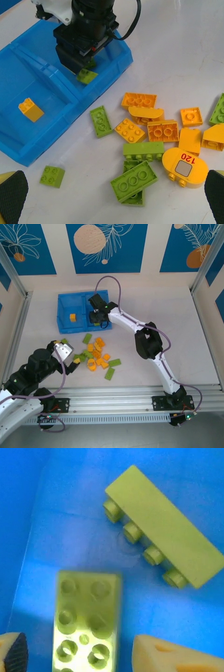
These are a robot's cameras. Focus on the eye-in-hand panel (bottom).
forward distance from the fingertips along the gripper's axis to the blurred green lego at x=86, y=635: 25 millimeters
